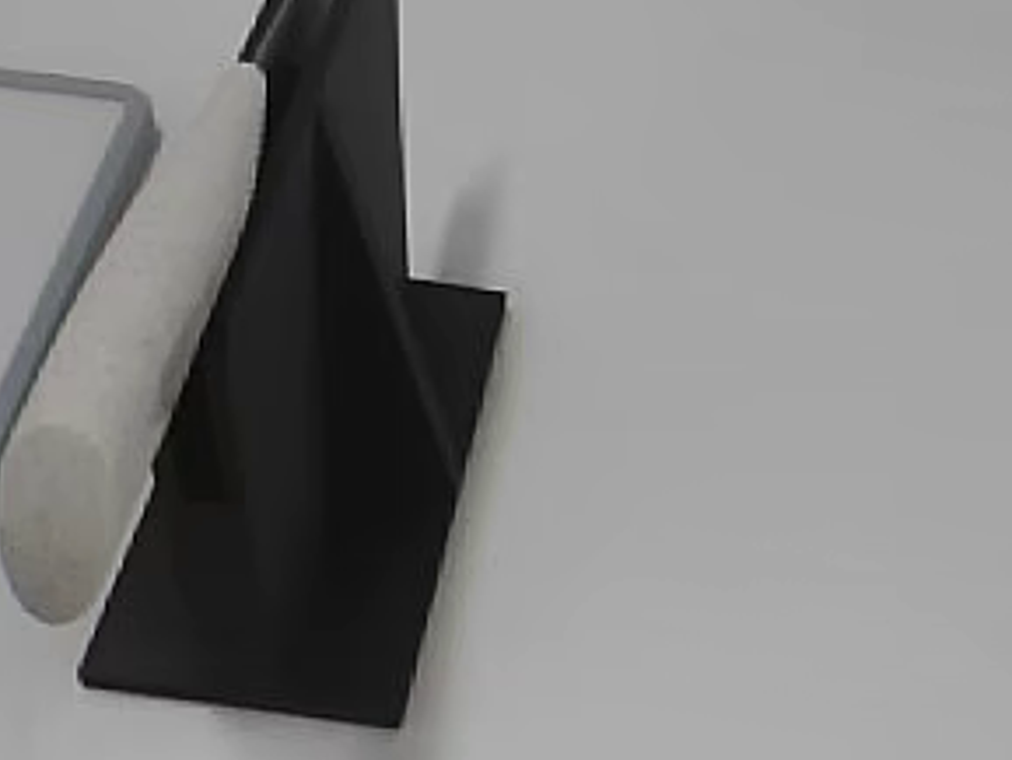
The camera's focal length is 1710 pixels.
Q: open gripper how much for the pale knife handle? [mm] Digits only.
A: 21
Q: Which is the far one, the pale knife handle or the stand?
A: stand
Q: How far does the stand @ <274, 590> sit from the pale knife handle @ <96, 415>? [mm] Digits only.
A: 130
